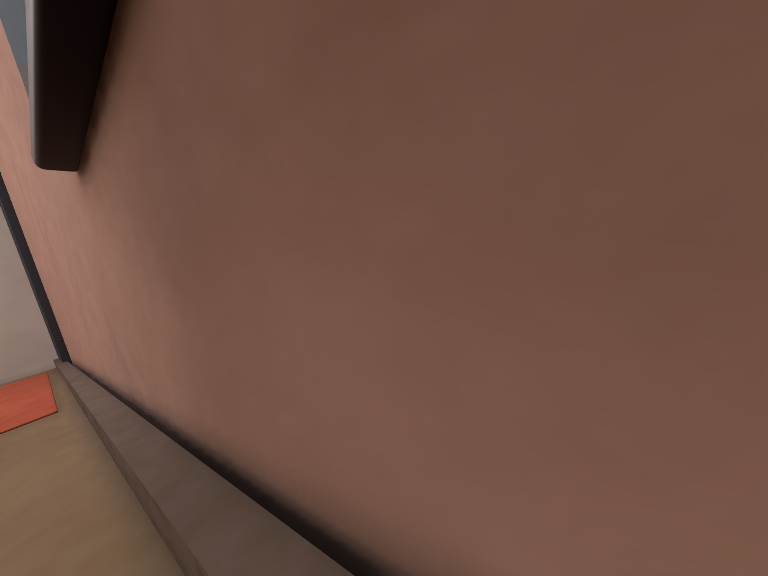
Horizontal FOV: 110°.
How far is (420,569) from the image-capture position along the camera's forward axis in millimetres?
164

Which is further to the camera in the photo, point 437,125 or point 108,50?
point 108,50

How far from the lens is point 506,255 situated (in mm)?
96

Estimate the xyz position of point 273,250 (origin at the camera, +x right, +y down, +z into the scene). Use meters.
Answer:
(-0.072, -0.025, 0.179)

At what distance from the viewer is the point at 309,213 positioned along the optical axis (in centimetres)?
15.0

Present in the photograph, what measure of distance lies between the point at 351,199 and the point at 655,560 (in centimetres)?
17.5

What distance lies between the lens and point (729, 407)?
0.238 feet

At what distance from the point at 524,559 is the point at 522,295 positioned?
0.12 metres

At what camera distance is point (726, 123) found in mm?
62

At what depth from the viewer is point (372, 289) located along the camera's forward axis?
0.14m

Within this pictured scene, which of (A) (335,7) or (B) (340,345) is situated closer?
(A) (335,7)

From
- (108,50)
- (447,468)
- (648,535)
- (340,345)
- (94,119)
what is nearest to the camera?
(648,535)

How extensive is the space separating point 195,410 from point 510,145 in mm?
464

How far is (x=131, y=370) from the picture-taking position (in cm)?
59.5

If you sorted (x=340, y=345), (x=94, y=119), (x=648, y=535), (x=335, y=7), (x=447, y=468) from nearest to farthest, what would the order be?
(x=648, y=535) → (x=335, y=7) → (x=447, y=468) → (x=340, y=345) → (x=94, y=119)

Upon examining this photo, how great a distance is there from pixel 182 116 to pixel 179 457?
15.72 inches

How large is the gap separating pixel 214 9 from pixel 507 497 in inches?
11.73

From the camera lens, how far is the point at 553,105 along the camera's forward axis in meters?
0.08

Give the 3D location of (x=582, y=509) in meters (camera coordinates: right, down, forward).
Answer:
(0.073, 0.082, 0.101)

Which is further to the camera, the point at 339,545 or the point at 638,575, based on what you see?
the point at 339,545

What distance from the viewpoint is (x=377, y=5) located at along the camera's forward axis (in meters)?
0.10

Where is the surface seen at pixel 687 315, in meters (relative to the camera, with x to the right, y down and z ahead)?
(0.082, 0.007, 0.073)

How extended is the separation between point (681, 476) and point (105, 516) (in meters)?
0.65
